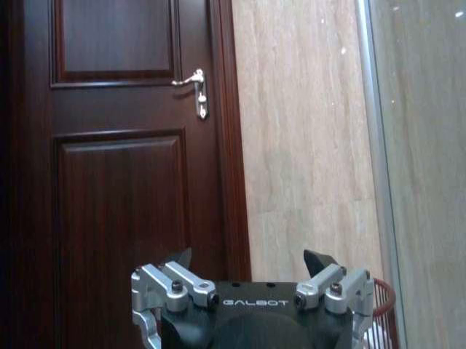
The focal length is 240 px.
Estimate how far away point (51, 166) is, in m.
0.778
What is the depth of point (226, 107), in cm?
78.4
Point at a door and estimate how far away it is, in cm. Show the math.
Pixel: (124, 166)
Edge pixels: (11, 174), (241, 172)
Span in the image = √((241 − 11)² + (174 − 172)²) = 230 px
True span ≈ 73.6 cm
Distance from the camera = focal length × true span / span in the image = 240 × 73.6 / 230 = 76.8 cm
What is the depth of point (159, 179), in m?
0.837
